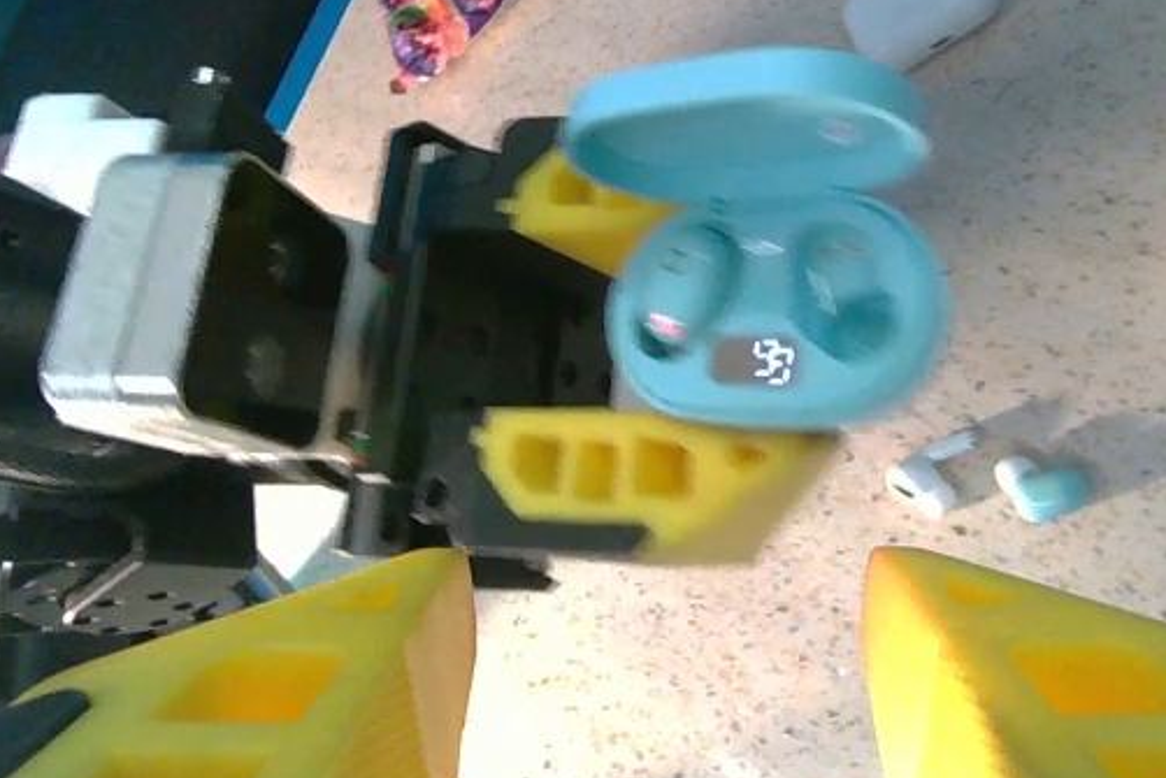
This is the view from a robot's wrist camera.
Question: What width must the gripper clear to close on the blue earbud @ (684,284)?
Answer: 2.3 centimeters.

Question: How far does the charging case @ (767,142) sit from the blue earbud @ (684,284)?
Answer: 2.8 centimeters.

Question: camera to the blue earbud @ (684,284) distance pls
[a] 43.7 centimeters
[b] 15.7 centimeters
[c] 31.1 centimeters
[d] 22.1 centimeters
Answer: [b]

